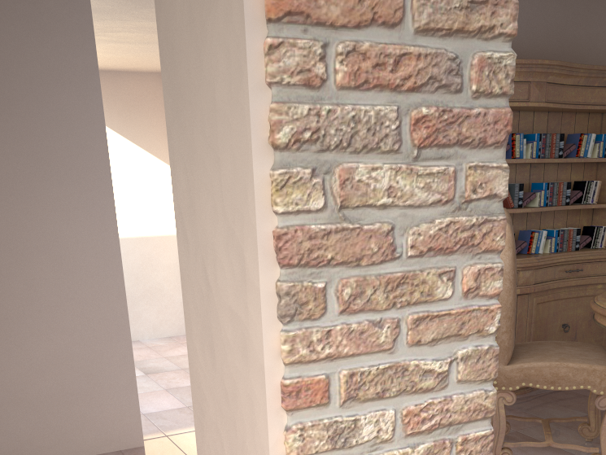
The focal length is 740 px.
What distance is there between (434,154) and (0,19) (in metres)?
2.99

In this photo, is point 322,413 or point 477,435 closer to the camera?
point 322,413

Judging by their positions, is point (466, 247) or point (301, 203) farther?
point (466, 247)

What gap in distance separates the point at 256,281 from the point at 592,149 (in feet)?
14.5

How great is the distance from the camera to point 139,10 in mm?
4512

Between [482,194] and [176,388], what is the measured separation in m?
4.26

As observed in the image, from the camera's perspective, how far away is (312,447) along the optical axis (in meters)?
1.14

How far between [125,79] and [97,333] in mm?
3468

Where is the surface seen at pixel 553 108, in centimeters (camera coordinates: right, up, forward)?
(152, 69, 484)

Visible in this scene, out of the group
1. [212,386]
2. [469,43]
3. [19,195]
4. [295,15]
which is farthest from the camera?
[19,195]

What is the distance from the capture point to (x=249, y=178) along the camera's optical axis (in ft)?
3.65

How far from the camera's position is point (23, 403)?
372 centimetres

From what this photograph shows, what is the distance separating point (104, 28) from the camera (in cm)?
499

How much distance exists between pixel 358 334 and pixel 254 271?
193mm

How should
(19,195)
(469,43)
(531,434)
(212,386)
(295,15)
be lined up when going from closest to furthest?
(295,15) → (469,43) → (212,386) → (19,195) → (531,434)

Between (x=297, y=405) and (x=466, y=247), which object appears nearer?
(x=297, y=405)

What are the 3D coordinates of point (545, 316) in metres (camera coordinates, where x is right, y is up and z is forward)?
(1.61, -0.56, 4.90)

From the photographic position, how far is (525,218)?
5.06m

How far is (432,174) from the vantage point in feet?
4.00

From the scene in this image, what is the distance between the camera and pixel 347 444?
1172 millimetres

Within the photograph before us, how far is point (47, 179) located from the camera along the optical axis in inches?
149

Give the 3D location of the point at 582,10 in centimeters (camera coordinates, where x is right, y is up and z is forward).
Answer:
(177, 131, 521)

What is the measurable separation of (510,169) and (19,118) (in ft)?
9.49
